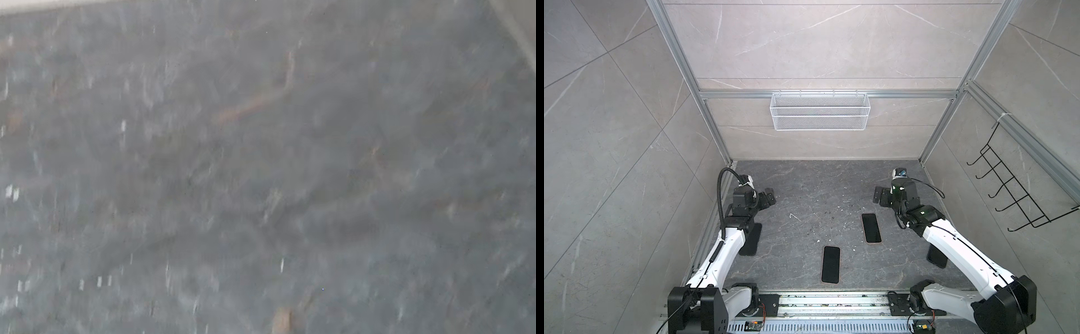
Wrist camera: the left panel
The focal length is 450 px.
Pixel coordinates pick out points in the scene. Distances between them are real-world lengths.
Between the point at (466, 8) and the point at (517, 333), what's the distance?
Roughly 0.297 metres.

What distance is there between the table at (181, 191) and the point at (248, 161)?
I get 0.063 metres.

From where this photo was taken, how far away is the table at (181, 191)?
0.361 metres or so.

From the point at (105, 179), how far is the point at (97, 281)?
The distance is about 0.081 metres.

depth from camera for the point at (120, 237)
Looks like 0.334 metres.

